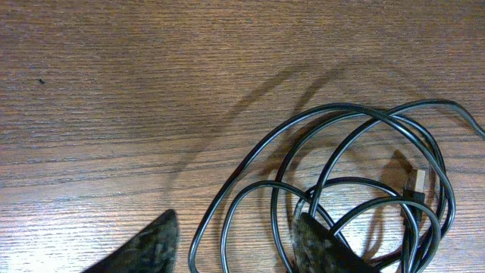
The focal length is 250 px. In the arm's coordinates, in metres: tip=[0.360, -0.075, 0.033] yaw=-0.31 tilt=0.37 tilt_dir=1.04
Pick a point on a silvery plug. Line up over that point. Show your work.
Silvery plug: pixel (417, 182)
Going straight down, the gripper lands at: (234, 190)
Gap right in the image ≈ 0.102 m
Gap up in the image ≈ 0.005 m
Image right, in the arm's axes = (cos(yaw), sin(yaw)) = (cos(-0.31), sin(-0.31)) = (0.952, -0.305)
Image up, in the arm's axes = (-sin(yaw), cos(yaw)) = (0.305, 0.952)
Move = gap right * image right + gap up * image up = 0.102 * (0.952, -0.305) + 0.005 * (0.305, 0.952) = (0.099, -0.026) m
Goal = tip + move = (0.360, -0.075) + (0.099, -0.026) = (0.459, -0.101) m
Length of the move = sqrt(0.099^2 + (-0.026)^2) = 0.102 m
Already lined up (within 0.02 m)? 0.102 >= 0.02, so no
